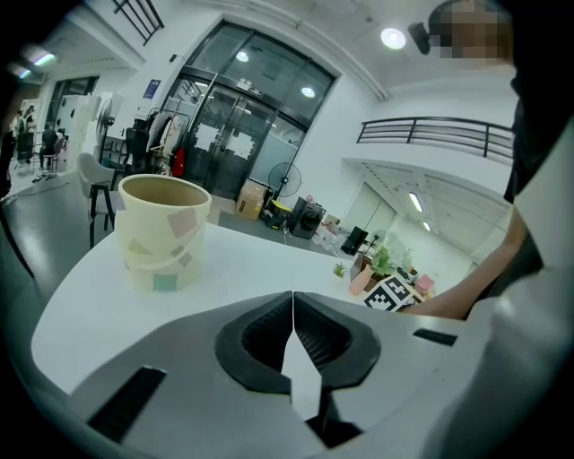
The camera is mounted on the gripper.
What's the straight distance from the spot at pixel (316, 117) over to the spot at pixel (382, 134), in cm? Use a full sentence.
A straight line from the spot at pixel (316, 117) to the spot at pixel (382, 134) would be 171cm long.
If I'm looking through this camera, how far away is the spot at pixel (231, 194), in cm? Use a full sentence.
The estimated depth of the spot at pixel (231, 194) from the camera is 320cm.
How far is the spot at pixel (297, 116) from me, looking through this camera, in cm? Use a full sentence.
Looking through the camera, the spot at pixel (297, 116) is about 281cm away.
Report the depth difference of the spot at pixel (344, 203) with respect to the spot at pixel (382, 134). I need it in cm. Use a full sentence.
The difference in camera distance, the spot at pixel (344, 203) minus the spot at pixel (382, 134), is 161cm.
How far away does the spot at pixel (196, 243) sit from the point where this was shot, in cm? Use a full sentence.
Relative to the camera, the spot at pixel (196, 243) sits at a depth of 22cm.
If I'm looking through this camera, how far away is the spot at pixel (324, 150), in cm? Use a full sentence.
In this image, the depth of the spot at pixel (324, 150) is roughly 319cm.
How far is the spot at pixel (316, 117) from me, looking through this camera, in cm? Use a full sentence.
The distance between the lens and the spot at pixel (316, 117) is 285cm.
